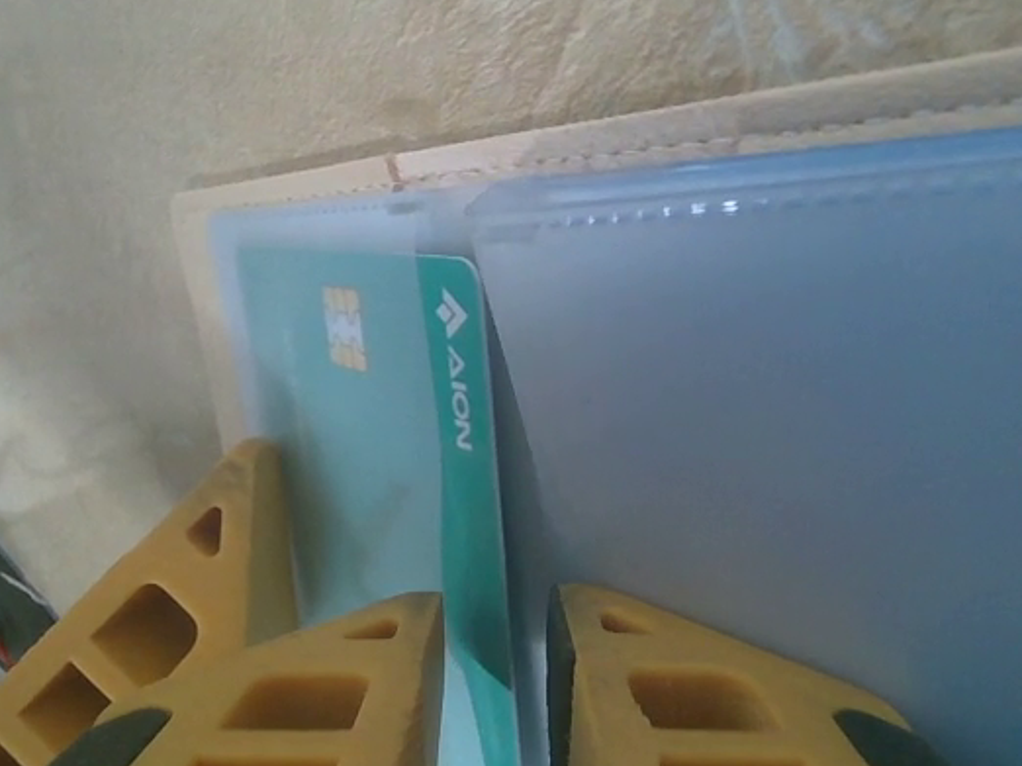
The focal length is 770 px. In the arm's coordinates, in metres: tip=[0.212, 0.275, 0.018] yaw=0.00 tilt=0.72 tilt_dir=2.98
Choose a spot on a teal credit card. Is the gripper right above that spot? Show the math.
Teal credit card: at (388, 410)
Going straight down, the gripper lands at: (513, 613)
Offset right in the picture: about -0.024 m
Offset up in the picture: about 0.020 m
Picture right, in the arm's axes = (cos(yaw), sin(yaw)) = (cos(0.00), sin(0.00)) = (1.000, 0.000)
Picture up, in the arm's axes = (-sin(yaw), cos(yaw)) = (0.000, 1.000)
Move = offset right * picture right + offset up * picture up = -0.024 * (1.000, 0.000) + 0.020 * (0.000, 1.000) = (-0.024, 0.020) m
Goal = tip + move = (0.212, 0.275) + (-0.024, 0.020) = (0.188, 0.295) m
Length of the move = sqrt((-0.024)^2 + 0.020^2) = 0.031 m
Lined up (within 0.02 m)? 0.031 >= 0.02, so no
